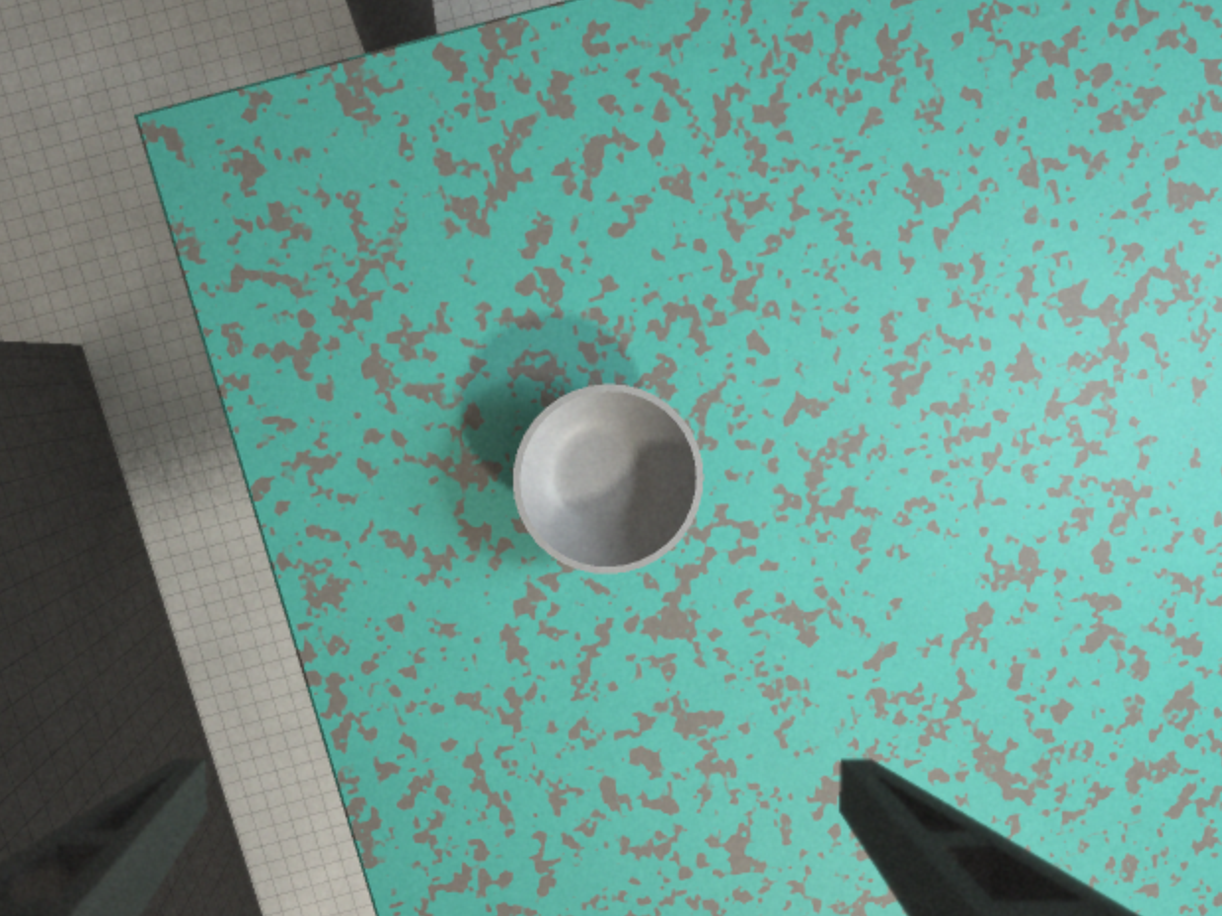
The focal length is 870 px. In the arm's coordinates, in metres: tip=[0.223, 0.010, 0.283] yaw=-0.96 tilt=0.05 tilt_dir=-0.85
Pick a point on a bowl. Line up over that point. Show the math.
Bowl: pixel (609, 478)
Where the gripper would land: (492, 505)
Error right in the image ≈ 0.052 m
Error up in the image ≈ 0.012 m
Image right, in the arm's axes = (cos(yaw), sin(yaw)) = (cos(-0.96), sin(-0.96)) = (0.574, -0.819)
Image up, in the arm's axes = (-sin(yaw), cos(yaw)) = (0.819, 0.574)
Move = error right × image right + error up × image up = 0.052 × (0.574, -0.819) + 0.012 × (0.819, 0.574) = (0.040, -0.036) m
Target = tip + move = (0.223, 0.010) + (0.040, -0.036) = (0.263, -0.026) m
Distance to move = √(0.040² + (-0.036)²) = 0.054 m
Already lined up (within 0.02 m)? 0.054 ≥ 0.02, so no
